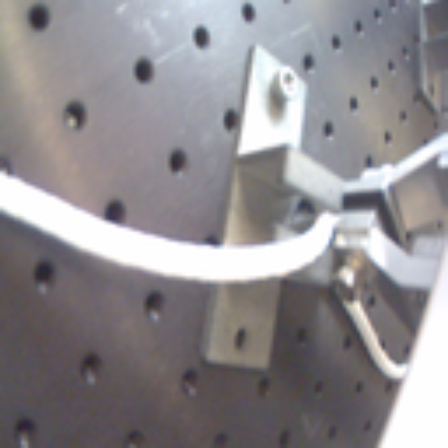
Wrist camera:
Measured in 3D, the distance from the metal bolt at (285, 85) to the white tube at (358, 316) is 0.084 metres.
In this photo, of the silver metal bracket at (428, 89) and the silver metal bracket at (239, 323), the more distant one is the silver metal bracket at (428, 89).
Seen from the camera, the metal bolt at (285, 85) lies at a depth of 0.131 metres.
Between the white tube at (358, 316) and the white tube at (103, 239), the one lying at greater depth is the white tube at (358, 316).
